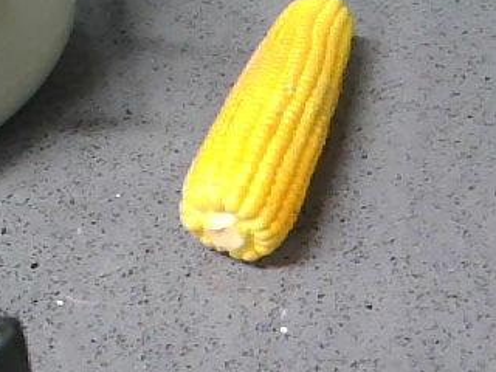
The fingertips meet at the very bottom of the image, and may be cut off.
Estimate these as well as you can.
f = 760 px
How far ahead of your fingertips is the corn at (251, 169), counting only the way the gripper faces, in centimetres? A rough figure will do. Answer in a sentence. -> In the pointing direction, the distance still to close between the jaws and the corn at (251, 169) is 19 cm.
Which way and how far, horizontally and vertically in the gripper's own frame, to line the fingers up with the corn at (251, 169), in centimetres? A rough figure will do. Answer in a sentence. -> To center the corn at (251, 169) on the tool axis, the gripper moves 1 cm to the left and 4 cm down.
